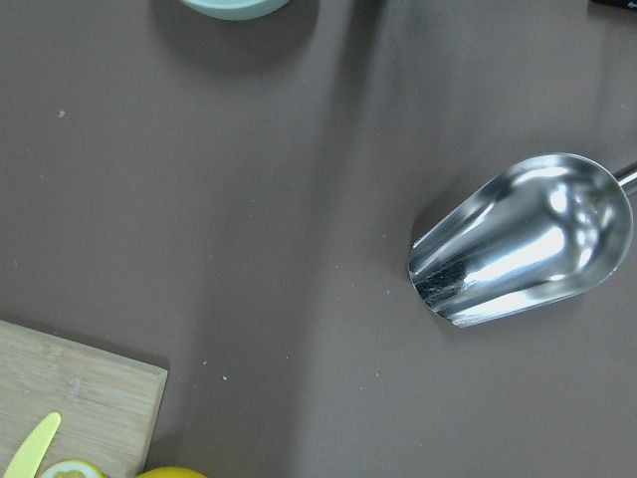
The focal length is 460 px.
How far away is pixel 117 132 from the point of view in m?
0.365

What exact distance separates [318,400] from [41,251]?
0.250 meters

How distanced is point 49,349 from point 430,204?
1.015 feet

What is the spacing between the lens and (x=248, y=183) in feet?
1.173

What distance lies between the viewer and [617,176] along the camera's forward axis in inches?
11.83

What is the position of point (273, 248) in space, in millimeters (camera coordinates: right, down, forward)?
(-36, 8, 356)

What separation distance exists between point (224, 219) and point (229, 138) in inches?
2.48

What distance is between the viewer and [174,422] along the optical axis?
0.358 metres

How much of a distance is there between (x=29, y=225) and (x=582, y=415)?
0.451 meters

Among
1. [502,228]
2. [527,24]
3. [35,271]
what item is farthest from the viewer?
[35,271]

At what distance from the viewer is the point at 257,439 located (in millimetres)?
354

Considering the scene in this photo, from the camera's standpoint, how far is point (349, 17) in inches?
13.94

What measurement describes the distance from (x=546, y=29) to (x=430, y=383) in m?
0.280

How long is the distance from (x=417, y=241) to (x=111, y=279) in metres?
0.239

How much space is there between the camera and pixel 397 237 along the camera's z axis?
350mm

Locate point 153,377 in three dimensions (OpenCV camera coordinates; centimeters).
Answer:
(-12.4, 10.5, 34.4)

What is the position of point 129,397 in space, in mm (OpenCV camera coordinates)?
(-142, 120, 345)

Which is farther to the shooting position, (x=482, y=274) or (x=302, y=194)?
(x=302, y=194)

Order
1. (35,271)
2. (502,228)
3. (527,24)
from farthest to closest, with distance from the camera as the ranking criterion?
(35,271)
(527,24)
(502,228)

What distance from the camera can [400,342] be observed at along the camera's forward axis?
13.71 inches

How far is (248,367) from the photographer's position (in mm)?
355

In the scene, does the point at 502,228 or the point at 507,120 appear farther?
the point at 507,120
